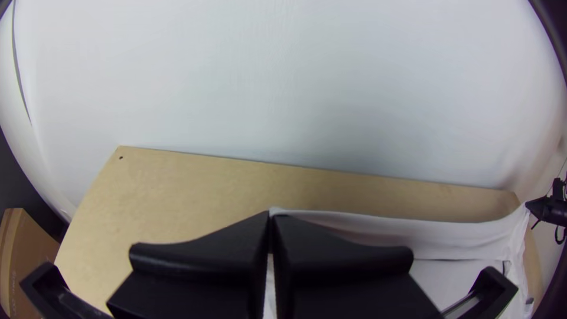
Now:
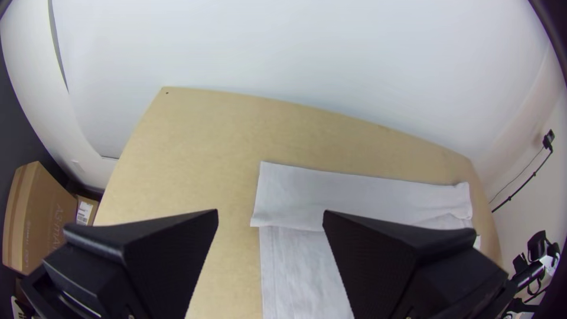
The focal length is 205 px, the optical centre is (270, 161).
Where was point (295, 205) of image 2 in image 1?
out of view
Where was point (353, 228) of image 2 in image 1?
on the gripper
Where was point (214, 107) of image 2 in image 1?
[183, 186]
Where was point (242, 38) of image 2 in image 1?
[221, 55]
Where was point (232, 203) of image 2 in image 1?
out of view
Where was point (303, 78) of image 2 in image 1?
[339, 123]
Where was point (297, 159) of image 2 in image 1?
hidden
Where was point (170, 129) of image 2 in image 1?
[112, 231]
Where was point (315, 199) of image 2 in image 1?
out of view
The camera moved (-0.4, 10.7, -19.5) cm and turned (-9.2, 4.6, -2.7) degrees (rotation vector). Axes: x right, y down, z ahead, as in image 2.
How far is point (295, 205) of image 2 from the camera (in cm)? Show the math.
In image 1: out of view, so can't triangulate
Estimated depth: about 31.8 cm
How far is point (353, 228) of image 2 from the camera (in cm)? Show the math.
In image 1: it moves with the camera, so can't triangulate
Estimated depth: about 7.8 cm
